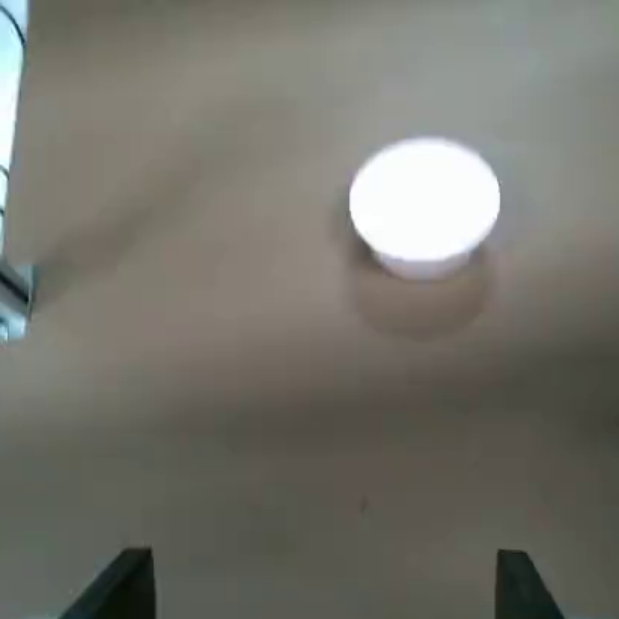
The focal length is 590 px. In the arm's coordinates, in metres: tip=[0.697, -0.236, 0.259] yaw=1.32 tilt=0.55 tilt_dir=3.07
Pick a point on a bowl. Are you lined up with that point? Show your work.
Bowl: at (425, 207)
Spot straight below the gripper: (396, 599)
Offset right in the image: about 0.032 m
Offset up in the image: about 0.290 m
Image right, in the arm's axes = (cos(yaw), sin(yaw)) = (cos(1.32), sin(1.32)) = (0.248, 0.969)
Image up, in the arm's axes = (-sin(yaw), cos(yaw)) = (-0.969, 0.248)
Move = offset right * image right + offset up * image up = 0.032 * (0.248, 0.969) + 0.290 * (-0.969, 0.248) = (-0.273, 0.103) m
Goal = tip + move = (0.697, -0.236) + (-0.273, 0.103) = (0.424, -0.133) m
Distance to move = sqrt((-0.273)^2 + 0.103^2) = 0.292 m
Lined up (within 0.02 m)? 0.292 >= 0.02, so no
